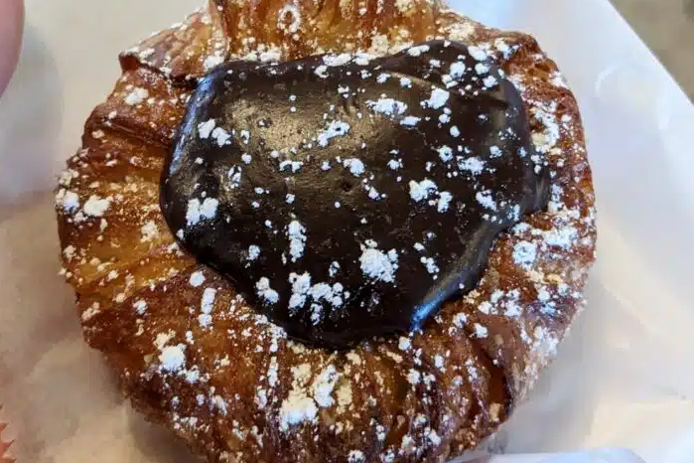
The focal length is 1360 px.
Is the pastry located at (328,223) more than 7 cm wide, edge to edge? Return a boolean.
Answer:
True
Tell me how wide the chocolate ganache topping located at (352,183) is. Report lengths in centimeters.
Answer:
6.8 cm.
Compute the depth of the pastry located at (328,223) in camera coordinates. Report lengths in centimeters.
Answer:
24.3 cm.
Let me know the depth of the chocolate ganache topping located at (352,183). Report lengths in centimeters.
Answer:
24.5 cm.
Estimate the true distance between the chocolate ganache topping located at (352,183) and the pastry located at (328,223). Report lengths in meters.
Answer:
0.009 m.
